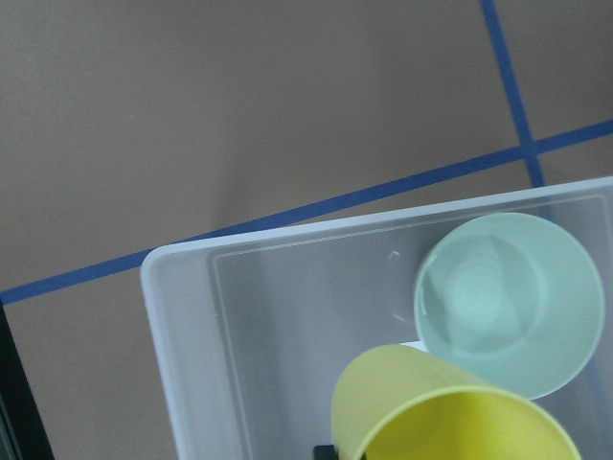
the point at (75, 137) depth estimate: 31.2 centimeters
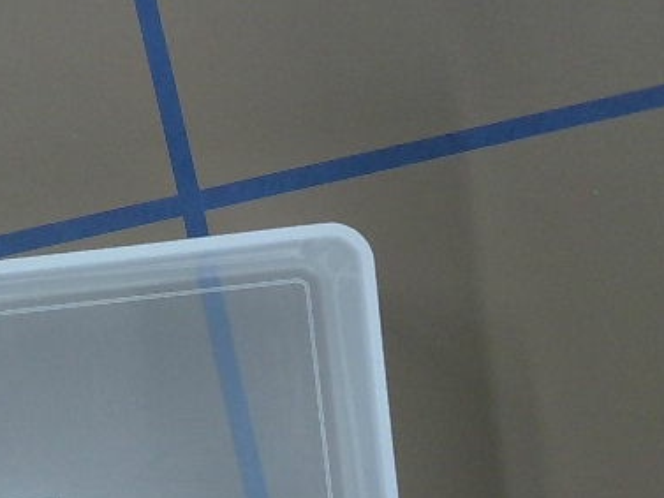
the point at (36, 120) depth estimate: 36.5 centimeters
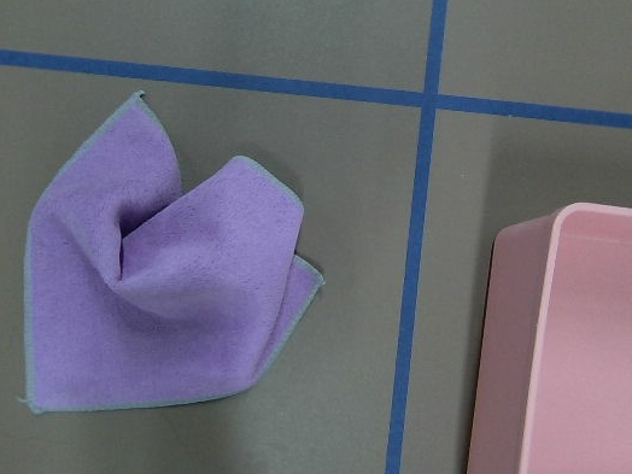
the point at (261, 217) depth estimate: 34.6 centimeters
